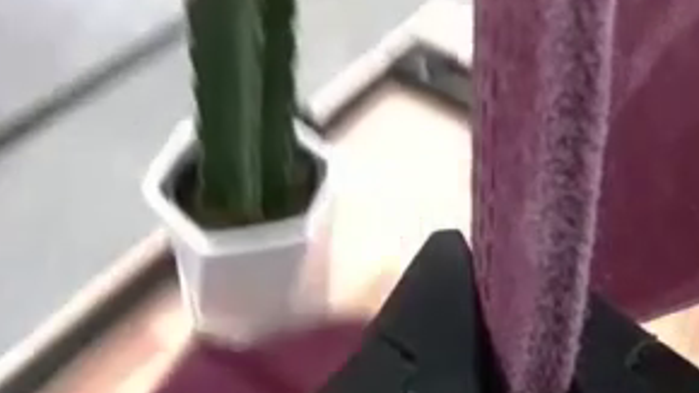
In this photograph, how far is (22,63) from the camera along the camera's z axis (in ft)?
7.720

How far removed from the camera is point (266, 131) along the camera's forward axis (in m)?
0.533

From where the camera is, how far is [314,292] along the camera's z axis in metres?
0.645

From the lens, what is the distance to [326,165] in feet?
2.012

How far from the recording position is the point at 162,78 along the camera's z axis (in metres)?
2.359

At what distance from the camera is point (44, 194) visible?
1990 mm

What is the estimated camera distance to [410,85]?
3.067 ft

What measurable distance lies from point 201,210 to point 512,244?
542 mm

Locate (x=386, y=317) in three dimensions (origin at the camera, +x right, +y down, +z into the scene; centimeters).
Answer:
(0.4, 1.2, 8.2)

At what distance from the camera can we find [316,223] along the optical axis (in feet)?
1.879

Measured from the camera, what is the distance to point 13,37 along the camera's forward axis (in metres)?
2.445

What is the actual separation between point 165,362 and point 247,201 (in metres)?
0.173

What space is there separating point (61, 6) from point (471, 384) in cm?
276.2

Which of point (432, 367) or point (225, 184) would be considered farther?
point (225, 184)

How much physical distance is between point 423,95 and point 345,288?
0.306m

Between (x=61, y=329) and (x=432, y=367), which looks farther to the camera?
(x=61, y=329)

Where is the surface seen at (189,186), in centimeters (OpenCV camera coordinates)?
(-11.9, -0.8, 60.4)

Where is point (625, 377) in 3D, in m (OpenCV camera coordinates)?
(0.024, 0.016, 0.067)

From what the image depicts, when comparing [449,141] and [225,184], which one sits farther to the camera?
[449,141]

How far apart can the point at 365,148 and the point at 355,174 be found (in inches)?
1.78

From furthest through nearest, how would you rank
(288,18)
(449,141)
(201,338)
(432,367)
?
1. (449,141)
2. (201,338)
3. (288,18)
4. (432,367)

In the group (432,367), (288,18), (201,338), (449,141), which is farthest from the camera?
(449,141)

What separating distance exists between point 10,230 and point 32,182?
0.165 m
